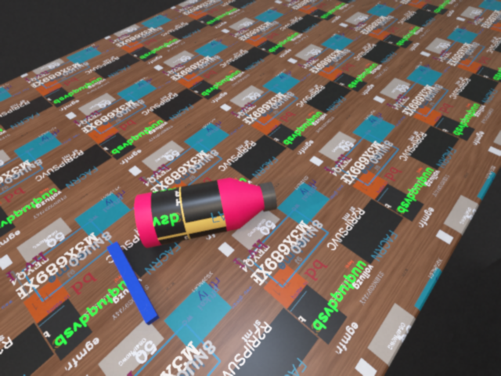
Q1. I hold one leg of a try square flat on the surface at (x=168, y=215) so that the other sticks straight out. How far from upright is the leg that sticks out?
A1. About 33°

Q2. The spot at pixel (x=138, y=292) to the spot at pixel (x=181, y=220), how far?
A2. About 77 millimeters

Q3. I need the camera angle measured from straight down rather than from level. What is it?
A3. About 37°

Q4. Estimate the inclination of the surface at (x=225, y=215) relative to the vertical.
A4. About 36°

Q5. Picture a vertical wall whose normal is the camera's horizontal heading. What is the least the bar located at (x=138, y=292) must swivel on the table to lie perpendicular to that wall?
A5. About 35°

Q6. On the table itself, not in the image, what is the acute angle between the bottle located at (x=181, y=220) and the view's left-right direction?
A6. About 12°

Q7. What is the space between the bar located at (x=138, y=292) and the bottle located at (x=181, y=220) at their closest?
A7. About 23 millimeters

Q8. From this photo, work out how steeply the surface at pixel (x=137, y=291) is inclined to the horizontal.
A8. About 1°

